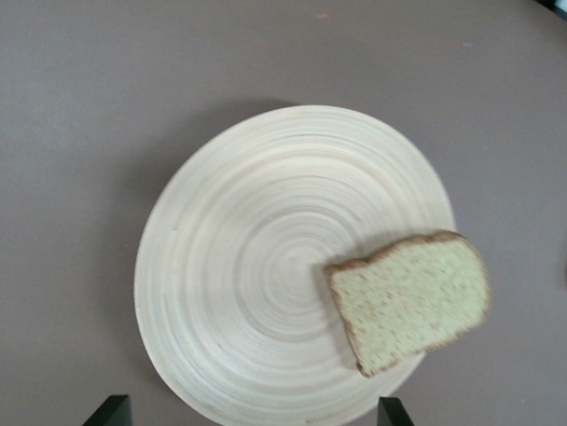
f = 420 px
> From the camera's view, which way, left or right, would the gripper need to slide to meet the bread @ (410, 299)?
Right.
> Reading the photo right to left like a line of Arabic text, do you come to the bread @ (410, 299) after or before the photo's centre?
Before.
